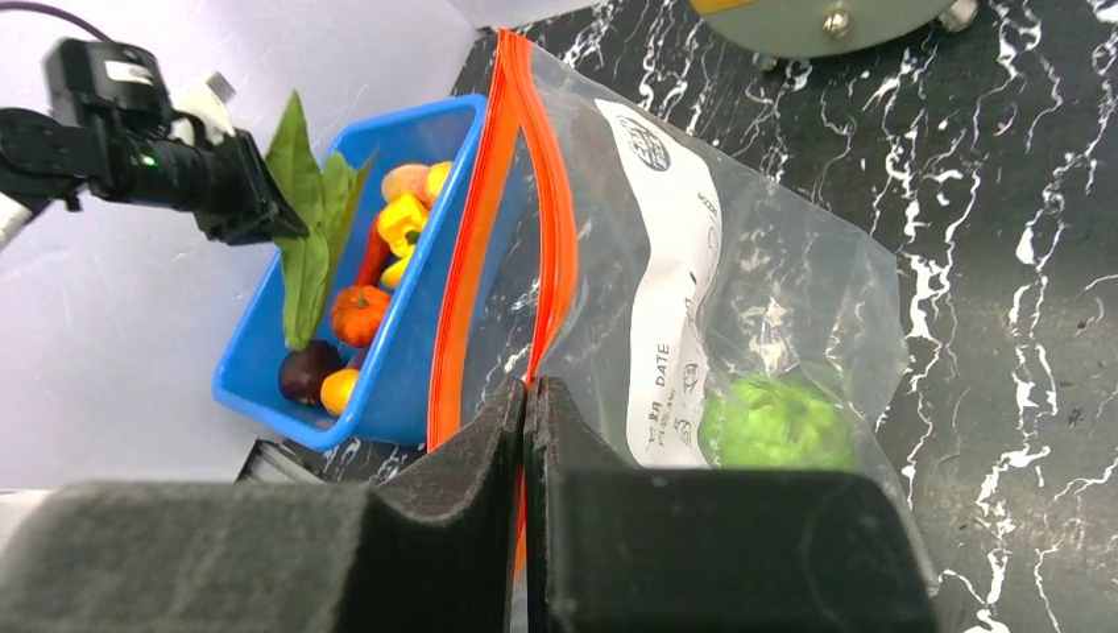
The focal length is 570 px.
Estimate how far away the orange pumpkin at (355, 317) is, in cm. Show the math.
Real span ≈ 7.4 cm
Endpoints: (344, 341), (370, 287)
Apparent span = √((370 − 344)² + (341 − 287)²) = 60 px
Distance = focal length × real span ÷ apparent span = 570 × 7.4 ÷ 60 = 70.3 cm
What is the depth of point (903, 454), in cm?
36.0
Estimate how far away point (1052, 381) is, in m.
0.332
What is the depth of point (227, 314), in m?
0.737
